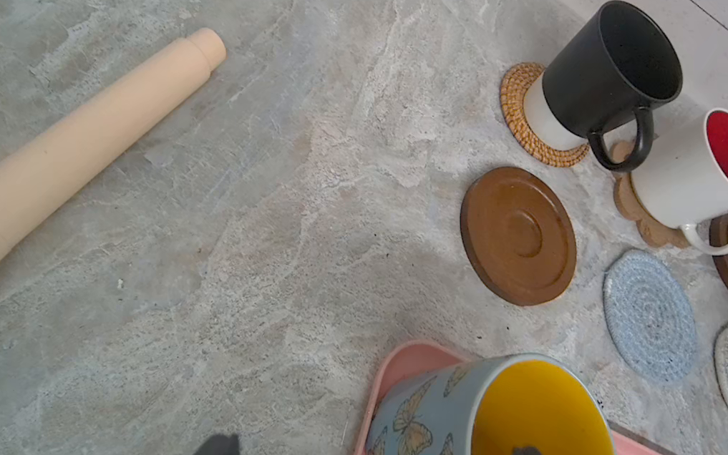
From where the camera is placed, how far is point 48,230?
28.1 cm

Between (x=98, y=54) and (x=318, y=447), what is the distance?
0.911 ft

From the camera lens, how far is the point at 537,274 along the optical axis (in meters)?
0.394

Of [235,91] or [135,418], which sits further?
[235,91]

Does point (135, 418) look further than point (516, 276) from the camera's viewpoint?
No

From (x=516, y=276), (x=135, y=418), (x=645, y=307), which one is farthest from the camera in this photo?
(x=645, y=307)

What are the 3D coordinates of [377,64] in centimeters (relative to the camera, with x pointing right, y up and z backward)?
(1.2, 13.3, -40.7)

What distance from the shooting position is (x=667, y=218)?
17.93 inches

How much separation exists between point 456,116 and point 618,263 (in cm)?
19.4

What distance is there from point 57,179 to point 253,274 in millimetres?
121

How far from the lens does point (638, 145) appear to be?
1.212ft

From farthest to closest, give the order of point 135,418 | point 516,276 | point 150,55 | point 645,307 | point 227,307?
point 645,307 → point 516,276 → point 150,55 → point 227,307 → point 135,418

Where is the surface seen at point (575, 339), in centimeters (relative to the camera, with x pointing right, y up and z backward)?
(17.4, -8.5, -40.0)

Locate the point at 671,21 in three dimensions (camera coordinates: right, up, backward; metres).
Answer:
(0.362, 0.226, -0.538)

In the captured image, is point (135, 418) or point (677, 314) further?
point (677, 314)

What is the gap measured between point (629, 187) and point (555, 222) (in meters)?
0.116

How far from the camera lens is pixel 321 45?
390 mm

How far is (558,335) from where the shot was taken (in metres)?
0.395

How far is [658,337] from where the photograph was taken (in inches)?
16.81

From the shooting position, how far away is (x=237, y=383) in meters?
0.296

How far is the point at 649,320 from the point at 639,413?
7.5 cm

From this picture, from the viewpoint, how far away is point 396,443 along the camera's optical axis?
267 mm

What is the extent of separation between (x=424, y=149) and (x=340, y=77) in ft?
0.294
